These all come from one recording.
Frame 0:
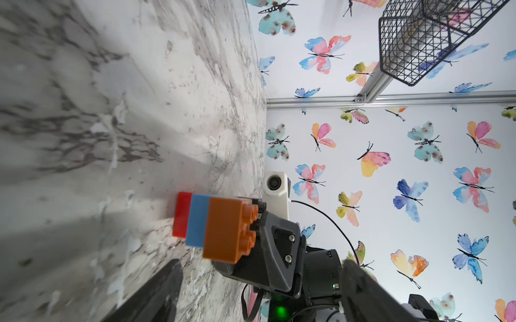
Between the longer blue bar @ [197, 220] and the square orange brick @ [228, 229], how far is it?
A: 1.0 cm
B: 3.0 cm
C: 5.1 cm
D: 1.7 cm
B
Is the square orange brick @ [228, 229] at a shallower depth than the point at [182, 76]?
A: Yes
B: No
A
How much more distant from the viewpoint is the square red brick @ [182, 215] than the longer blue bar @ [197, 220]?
2.6 cm
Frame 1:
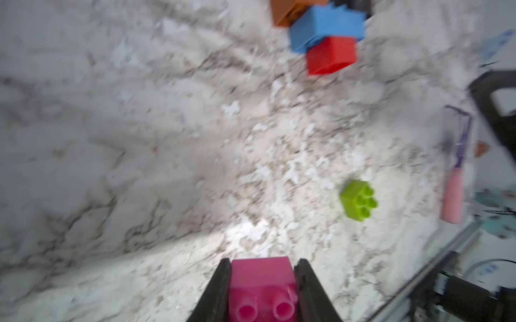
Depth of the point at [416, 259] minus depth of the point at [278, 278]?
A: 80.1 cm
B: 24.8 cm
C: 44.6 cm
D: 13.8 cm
B
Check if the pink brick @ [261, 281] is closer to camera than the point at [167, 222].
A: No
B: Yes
B
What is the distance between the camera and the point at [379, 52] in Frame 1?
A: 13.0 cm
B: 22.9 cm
B
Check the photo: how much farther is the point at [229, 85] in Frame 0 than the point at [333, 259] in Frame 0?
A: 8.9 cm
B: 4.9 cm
B
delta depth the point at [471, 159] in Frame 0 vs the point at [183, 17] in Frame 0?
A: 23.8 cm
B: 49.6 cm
B
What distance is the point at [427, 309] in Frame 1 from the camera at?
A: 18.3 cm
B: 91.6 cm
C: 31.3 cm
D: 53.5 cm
C
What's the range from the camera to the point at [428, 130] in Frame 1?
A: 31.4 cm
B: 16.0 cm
A
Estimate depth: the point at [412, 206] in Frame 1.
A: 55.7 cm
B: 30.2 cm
B
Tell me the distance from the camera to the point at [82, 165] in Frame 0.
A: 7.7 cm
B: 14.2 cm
A
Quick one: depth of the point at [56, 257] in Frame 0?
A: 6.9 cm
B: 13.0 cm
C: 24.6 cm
A
